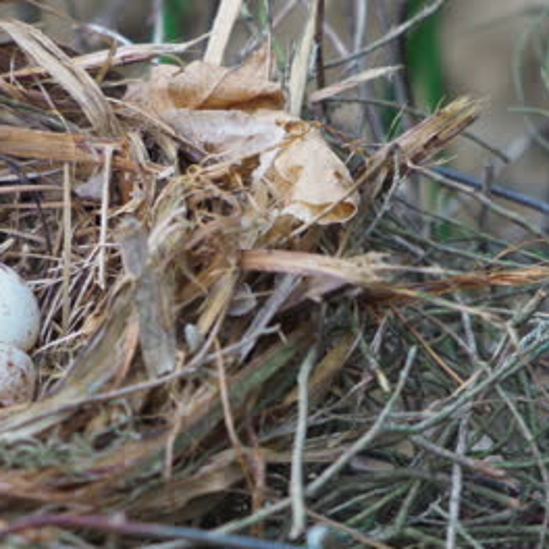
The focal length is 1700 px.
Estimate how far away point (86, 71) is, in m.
0.431
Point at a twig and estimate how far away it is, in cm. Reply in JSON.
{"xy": [300, 450], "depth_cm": 33.8}
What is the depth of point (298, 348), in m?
0.363
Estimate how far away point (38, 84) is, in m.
0.430
